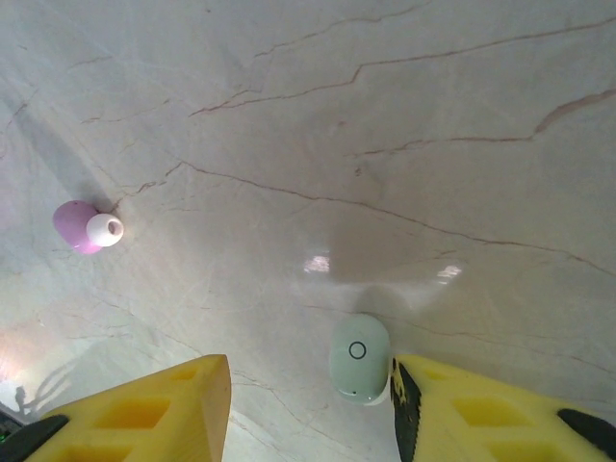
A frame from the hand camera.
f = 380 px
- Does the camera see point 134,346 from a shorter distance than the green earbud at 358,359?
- no
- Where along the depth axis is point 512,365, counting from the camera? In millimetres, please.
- Roughly 85mm from the viewpoint.
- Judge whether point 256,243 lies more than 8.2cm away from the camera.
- yes
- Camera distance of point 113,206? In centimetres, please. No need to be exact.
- It's roughly 14cm from the lens.
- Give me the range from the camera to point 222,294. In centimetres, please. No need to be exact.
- 13cm or so.
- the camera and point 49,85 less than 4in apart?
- no
